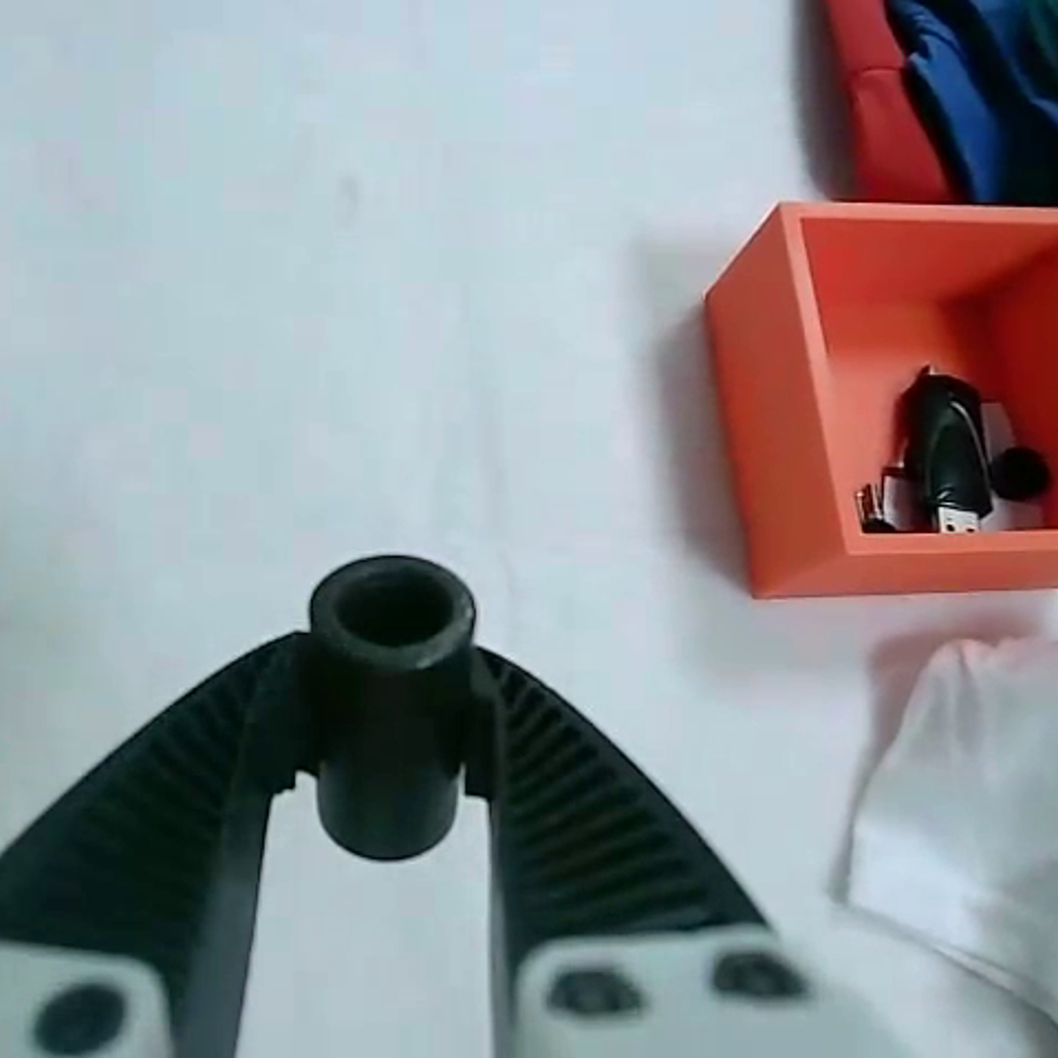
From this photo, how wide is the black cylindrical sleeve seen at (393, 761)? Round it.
2 centimetres
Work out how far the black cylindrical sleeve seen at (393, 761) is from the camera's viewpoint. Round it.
13 centimetres
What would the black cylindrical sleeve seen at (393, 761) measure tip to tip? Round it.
4 centimetres
